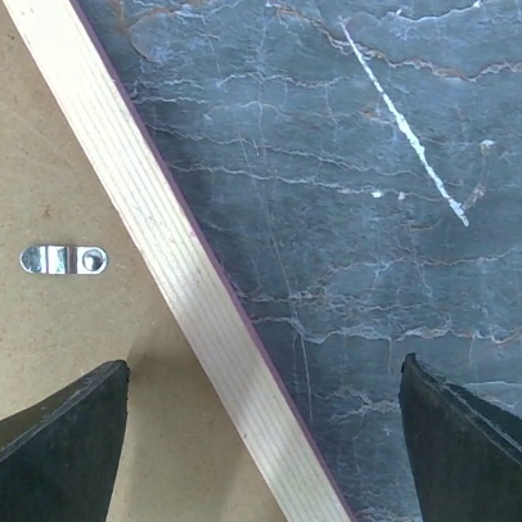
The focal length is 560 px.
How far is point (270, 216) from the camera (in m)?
0.162
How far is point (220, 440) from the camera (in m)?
0.165
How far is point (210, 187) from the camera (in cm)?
16.1
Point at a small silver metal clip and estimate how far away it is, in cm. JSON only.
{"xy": [45, 259], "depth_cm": 15.9}
